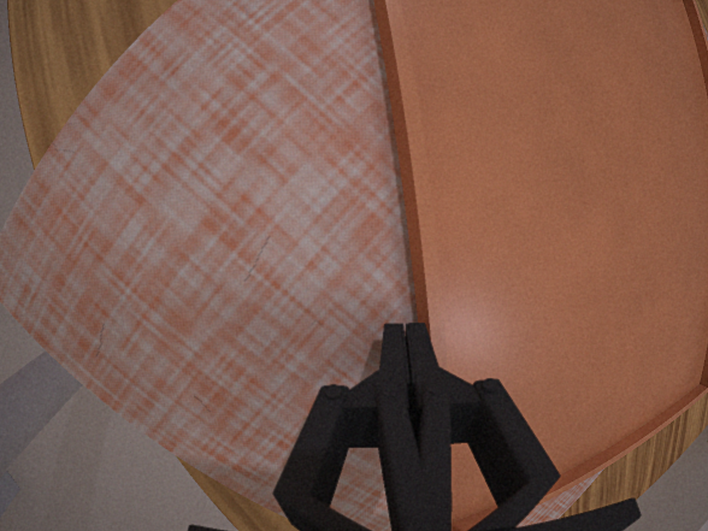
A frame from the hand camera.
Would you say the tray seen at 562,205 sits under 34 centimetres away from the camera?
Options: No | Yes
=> Yes
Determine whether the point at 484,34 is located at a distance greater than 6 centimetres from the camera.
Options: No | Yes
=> Yes
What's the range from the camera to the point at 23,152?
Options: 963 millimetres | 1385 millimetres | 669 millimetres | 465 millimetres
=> 669 millimetres
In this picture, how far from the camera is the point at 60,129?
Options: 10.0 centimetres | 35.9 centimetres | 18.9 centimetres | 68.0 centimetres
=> 10.0 centimetres
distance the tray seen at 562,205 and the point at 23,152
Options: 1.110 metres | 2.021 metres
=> 1.110 metres
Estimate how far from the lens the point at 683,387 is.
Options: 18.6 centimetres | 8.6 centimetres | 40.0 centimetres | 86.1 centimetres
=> 18.6 centimetres
